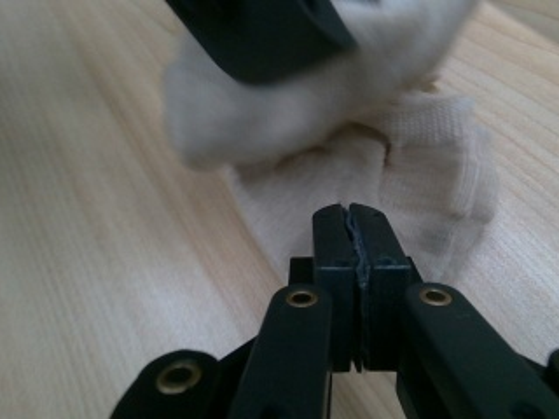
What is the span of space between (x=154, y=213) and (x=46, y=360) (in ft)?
0.179

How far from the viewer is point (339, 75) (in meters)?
0.069

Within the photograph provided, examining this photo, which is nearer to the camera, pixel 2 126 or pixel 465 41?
pixel 465 41

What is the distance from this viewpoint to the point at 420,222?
0.102 metres

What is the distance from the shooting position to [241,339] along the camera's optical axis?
11.1 cm

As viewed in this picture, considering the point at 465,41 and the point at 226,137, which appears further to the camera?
the point at 465,41

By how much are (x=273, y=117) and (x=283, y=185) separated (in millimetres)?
43

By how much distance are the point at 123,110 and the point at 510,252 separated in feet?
0.500

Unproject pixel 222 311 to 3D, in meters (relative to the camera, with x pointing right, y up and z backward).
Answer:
(-0.017, -0.031, -0.116)

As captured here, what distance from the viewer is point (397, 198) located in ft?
0.353

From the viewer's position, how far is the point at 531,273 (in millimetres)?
101

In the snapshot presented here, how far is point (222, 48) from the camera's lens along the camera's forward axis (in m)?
0.068

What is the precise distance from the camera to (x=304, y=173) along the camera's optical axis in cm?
11.8

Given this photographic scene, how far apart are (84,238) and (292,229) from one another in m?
0.076

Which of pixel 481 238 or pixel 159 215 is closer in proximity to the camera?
pixel 481 238

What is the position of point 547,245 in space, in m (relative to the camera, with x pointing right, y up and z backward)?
(0.078, -0.010, -0.103)

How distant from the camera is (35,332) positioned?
12.7 cm
